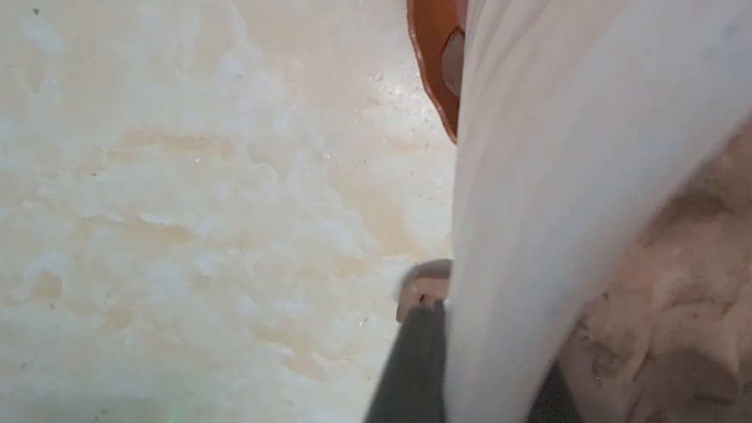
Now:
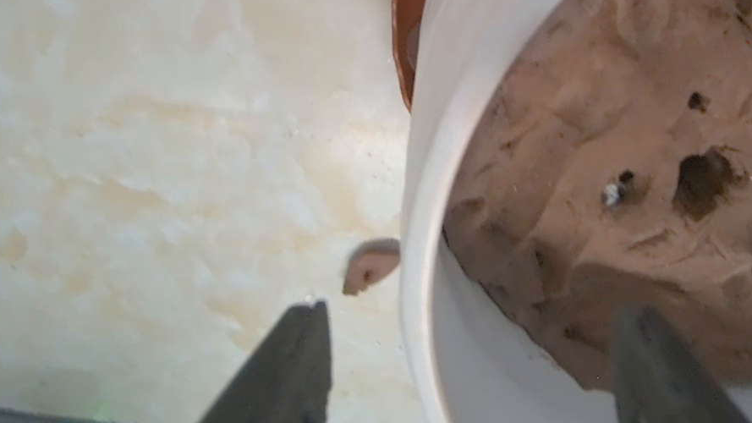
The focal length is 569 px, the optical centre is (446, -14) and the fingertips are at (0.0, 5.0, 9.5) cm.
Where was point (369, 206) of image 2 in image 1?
[417, 226]
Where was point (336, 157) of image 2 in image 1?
[374, 178]
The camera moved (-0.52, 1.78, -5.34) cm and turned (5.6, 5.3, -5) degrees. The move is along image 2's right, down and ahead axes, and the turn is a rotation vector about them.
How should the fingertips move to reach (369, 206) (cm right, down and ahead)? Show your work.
Match in image 1: (417, 226)
Lens distortion: small
With the camera's turn undone = (417, 226) rotated by (-5.6, -5.3, 5) degrees = (336, 292)
Shift in y = 292 - 206 = 86 px
Pixels from centre = 292 - (-14) = 306 px
Depth = (focal length × move down - pixels from centre × move ahead) / shift = (569 × 1.78 - 306 × (-5.34)) / 86 = (1012.82 - (-1634.04)) / 86 = 2646.86 / 86 = 30.8 cm
Right of the camera ≈ -4.2 cm
Down from the camera ≈ 11.1 cm
From the fingertips = (right, down, depth) - fingertips = (-4.2, 11.1, 30.8) - (0.0, 5.0, 9.5) = (-4.2, 6.1, 21.3) cm
If I closed now, would that point be between the fingertips? no
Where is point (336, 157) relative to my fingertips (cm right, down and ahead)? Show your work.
Match in image 1: (374, 178)
Lens distortion: small
With the camera's turn undone = (374, 178) rotated by (-5.6, -5.3, 5) degrees = (296, 236)
Shift in y = 236 - 157 = 79 px
Pixels from centre = 236 - (-14) = 250 px
Depth = (focal length × move down - pixels from centre × move ahead) / shift = (569 × 1.78 - 250 × (-5.34)) / 79 = (1012.82 - (-1335)) / 79 = 2347.82 / 79 = 29.7 cm
Right of the camera ≈ -5.8 cm
Down from the camera ≈ 8.4 cm
From the fingertips = (right, down, depth) - fingertips = (-5.8, 8.4, 29.7) - (0.0, 5.0, 9.5) = (-5.8, 3.4, 20.2) cm
If I closed now, would that point be between the fingertips? no
